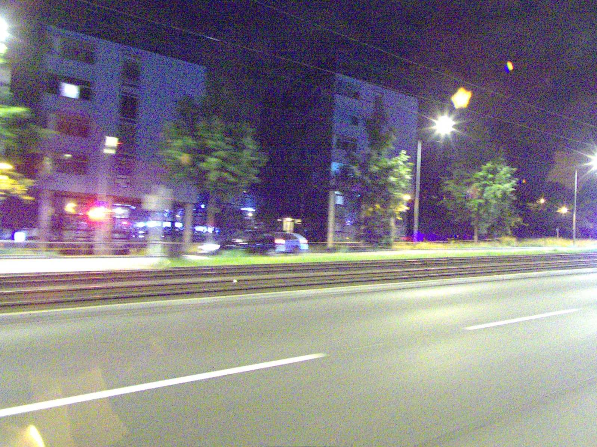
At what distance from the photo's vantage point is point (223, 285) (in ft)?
26.5

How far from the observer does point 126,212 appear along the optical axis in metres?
41.9

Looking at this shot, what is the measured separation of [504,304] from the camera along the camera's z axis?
22.9ft

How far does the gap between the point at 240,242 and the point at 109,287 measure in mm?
10367

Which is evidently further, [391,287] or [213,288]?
[391,287]

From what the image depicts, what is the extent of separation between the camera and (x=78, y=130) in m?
40.2

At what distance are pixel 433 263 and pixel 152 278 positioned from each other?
439 inches

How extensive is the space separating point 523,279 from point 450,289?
3.43 m

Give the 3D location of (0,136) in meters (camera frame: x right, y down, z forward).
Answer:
(-18.85, -5.34, 23.82)

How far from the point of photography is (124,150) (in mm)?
36138

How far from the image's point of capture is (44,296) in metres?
7.64

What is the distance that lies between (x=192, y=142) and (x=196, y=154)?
1.01m

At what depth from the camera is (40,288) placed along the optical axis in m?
7.71

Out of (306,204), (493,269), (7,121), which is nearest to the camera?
(493,269)

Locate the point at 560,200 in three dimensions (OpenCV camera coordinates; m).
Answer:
(47.99, -4.02, 66.09)

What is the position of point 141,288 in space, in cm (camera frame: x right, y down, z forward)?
(-358, 144, 844)

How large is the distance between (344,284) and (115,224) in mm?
39393

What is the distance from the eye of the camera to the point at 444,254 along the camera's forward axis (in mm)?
20027

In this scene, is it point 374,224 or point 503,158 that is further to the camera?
point 503,158

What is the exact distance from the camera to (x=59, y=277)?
10.8 metres

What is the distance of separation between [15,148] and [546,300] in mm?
27920

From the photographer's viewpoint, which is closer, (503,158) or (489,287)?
(489,287)

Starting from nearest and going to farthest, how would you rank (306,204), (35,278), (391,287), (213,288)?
1. (213,288)
2. (391,287)
3. (35,278)
4. (306,204)
